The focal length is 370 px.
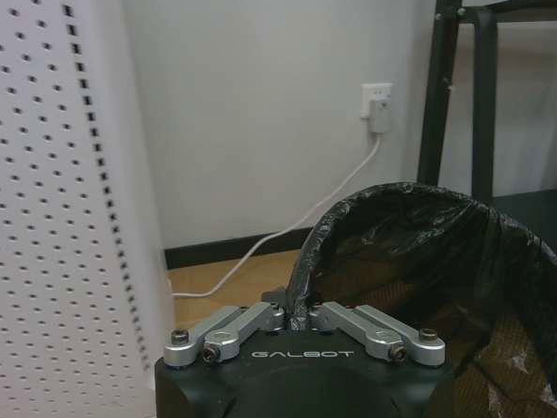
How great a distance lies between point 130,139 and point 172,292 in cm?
58.3

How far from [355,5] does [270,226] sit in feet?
1.917

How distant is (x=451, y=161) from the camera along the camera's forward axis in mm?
1108

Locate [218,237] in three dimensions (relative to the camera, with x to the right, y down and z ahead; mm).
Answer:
(-162, 77, 994)

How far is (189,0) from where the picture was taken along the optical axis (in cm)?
77.8

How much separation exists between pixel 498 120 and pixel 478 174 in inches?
17.20

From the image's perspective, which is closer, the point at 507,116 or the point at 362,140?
the point at 362,140

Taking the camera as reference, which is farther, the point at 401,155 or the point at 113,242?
the point at 401,155

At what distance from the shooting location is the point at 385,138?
1021mm

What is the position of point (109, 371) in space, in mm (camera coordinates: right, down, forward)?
(-192, 185, 414)

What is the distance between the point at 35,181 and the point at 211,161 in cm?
59.9

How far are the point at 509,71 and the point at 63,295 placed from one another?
1.200 metres

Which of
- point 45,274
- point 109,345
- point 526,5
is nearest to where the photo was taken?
point 45,274

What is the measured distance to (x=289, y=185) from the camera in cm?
99.4

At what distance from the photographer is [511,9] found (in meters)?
0.704

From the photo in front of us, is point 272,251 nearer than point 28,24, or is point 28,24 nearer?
point 28,24

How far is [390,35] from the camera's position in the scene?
0.921 meters

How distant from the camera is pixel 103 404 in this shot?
428 millimetres

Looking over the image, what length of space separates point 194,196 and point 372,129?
490 mm

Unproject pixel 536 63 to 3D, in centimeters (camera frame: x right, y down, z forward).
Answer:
(73.5, -41.3, 106.6)

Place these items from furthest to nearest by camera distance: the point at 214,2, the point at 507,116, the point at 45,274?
the point at 507,116 → the point at 214,2 → the point at 45,274

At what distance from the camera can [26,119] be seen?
307 millimetres

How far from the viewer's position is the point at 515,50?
40.65 inches
